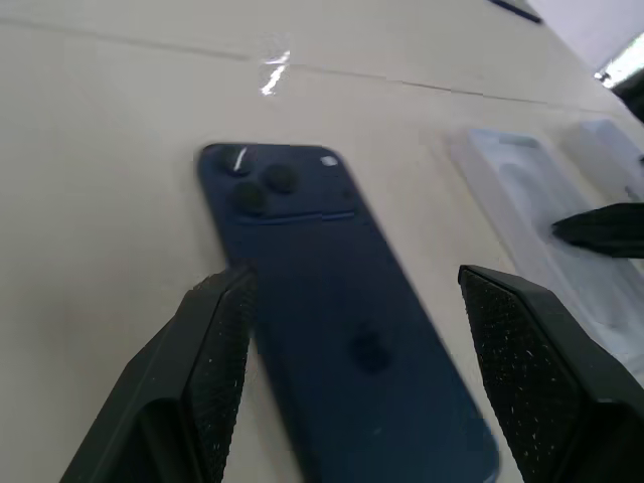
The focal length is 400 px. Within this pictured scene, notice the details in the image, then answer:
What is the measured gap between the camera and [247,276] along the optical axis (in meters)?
0.093

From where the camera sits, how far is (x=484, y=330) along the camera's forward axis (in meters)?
0.090

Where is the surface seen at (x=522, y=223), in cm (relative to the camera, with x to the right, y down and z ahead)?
(13.5, -1.3, 26.7)

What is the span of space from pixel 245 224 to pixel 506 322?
4.58 inches

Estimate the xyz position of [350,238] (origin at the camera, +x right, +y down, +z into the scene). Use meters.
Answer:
(0.014, -0.002, 0.195)

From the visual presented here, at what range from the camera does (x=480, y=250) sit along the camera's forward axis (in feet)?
0.831

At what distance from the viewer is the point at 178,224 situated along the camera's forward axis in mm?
165

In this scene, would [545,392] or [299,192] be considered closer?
[545,392]

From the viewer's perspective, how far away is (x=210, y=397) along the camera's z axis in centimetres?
6.7

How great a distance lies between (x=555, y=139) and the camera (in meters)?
0.438

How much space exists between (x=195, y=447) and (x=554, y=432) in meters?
0.057

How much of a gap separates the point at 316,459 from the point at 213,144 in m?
0.141

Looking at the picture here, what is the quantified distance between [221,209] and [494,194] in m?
0.201

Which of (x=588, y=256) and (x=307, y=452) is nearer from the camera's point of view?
(x=307, y=452)

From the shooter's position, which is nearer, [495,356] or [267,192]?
[495,356]

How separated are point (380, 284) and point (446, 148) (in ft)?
0.543

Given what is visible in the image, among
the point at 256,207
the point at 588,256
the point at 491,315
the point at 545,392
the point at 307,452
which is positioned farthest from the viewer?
the point at 588,256

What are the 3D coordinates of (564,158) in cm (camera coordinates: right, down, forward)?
(25.6, -9.0, 41.6)

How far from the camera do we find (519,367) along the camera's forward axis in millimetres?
73

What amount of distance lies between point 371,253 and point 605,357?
13.6 cm

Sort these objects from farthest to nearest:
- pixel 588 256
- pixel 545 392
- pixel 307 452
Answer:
pixel 588 256 > pixel 307 452 > pixel 545 392

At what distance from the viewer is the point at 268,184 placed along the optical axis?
187 mm

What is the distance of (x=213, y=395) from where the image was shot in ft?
0.224
